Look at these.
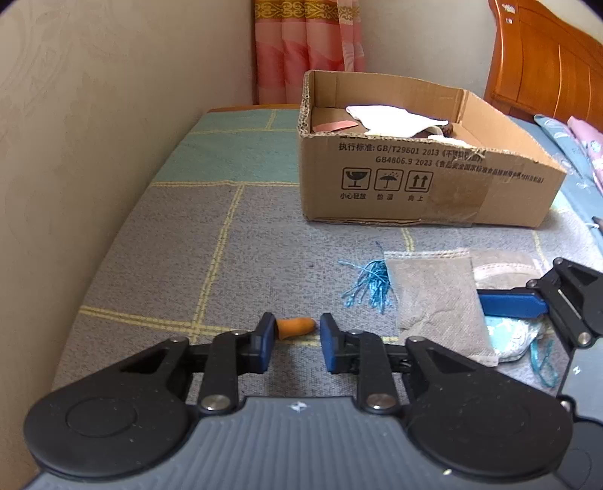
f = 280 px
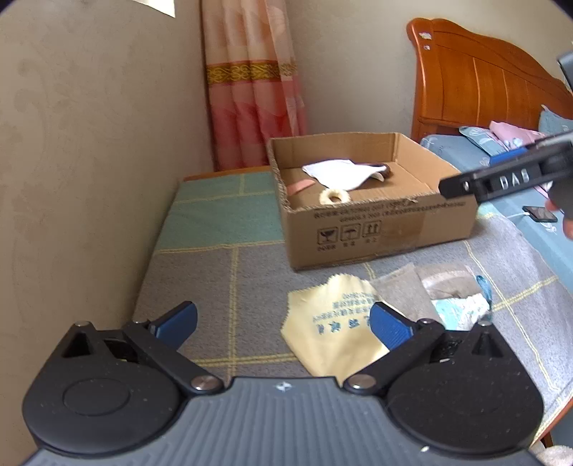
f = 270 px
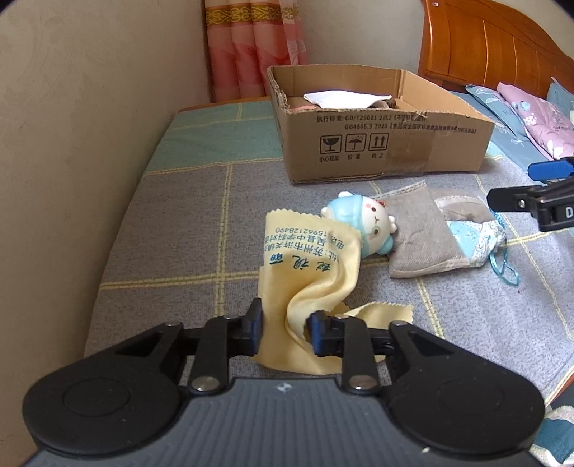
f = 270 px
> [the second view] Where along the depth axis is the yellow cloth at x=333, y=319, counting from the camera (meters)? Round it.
Approx. 0.19 m
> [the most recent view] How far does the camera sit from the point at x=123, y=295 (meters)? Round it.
Approx. 0.18 m
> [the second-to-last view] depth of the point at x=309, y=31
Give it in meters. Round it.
Approx. 0.92 m
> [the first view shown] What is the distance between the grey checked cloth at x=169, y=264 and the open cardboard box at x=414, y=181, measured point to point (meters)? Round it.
Approx. 0.19 m
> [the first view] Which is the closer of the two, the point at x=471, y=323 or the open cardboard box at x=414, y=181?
The point at x=471, y=323
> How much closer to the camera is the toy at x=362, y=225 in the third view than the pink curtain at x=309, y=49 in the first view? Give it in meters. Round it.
0.46 m
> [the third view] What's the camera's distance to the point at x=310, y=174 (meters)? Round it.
Approx. 0.25 m
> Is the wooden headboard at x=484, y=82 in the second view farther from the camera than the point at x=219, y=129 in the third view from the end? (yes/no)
Yes
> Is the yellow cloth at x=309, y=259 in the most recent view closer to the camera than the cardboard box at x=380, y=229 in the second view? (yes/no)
Yes
